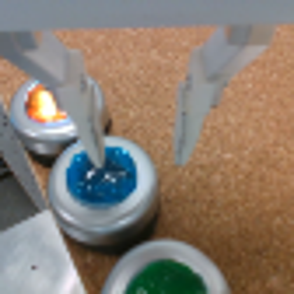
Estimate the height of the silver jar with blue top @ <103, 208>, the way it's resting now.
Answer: It's 4.8 cm tall.
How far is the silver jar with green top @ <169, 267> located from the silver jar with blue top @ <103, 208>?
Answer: Approximately 5.1 cm.
